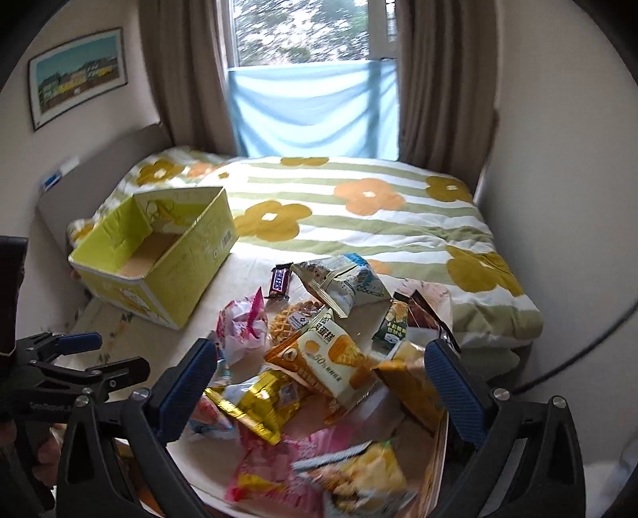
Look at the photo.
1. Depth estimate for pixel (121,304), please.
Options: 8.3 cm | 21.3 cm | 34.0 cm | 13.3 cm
34.0 cm
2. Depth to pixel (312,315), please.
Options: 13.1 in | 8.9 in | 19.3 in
13.1 in
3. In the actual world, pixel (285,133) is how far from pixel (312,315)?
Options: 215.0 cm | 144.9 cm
144.9 cm
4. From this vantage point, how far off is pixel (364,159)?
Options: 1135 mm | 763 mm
1135 mm
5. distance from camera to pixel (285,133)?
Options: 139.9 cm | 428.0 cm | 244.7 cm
139.9 cm
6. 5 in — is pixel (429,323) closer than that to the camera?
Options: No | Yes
No
